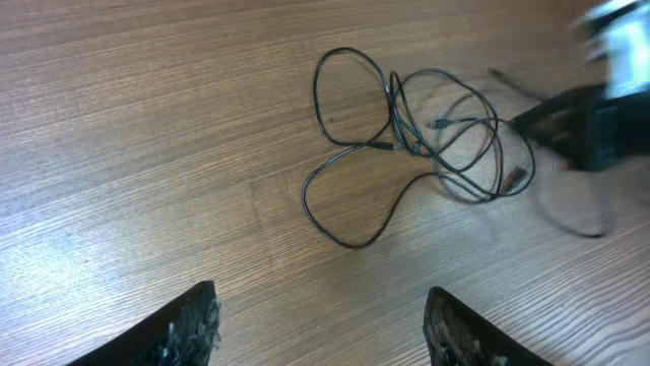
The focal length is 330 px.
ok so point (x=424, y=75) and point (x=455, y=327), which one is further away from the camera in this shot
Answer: point (x=424, y=75)
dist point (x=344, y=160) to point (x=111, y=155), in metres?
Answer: 0.232
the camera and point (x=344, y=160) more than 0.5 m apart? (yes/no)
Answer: no
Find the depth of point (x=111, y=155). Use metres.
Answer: 0.306
